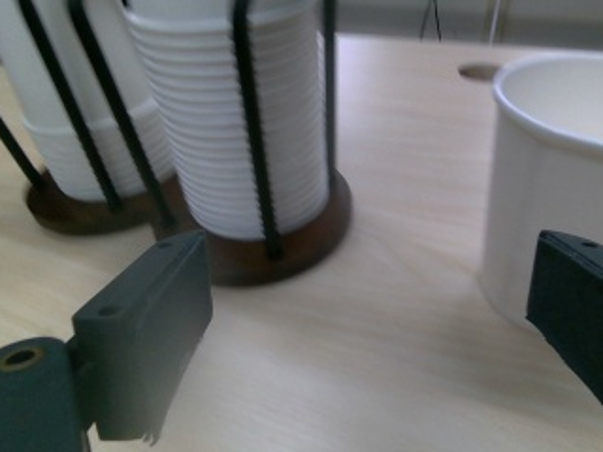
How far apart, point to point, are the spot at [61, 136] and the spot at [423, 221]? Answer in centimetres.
19.2
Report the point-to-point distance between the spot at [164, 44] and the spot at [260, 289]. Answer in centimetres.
10.9
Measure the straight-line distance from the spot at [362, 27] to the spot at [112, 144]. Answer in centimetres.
160.2
